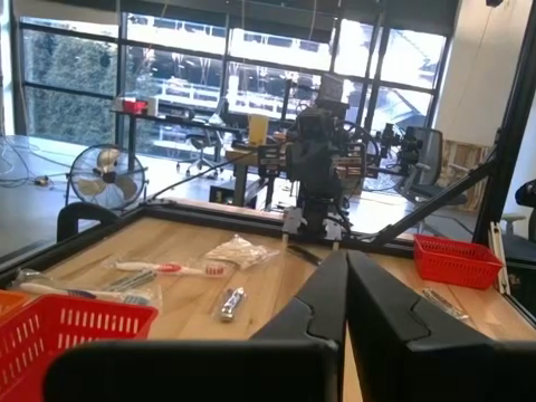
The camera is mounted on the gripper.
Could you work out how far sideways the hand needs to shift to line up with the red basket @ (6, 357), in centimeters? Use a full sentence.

Measured left/right from the fingertips, the red basket @ (6, 357) sits 27.1 centimeters left.

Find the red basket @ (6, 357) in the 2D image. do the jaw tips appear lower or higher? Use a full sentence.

The jaw tips are higher in the 2D image.

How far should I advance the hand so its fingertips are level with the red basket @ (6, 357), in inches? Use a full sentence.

Moving straight along its axis, the tool tip reaches the level of the red basket @ (6, 357) after 5.5 inches.

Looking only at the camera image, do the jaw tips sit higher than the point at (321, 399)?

Yes.

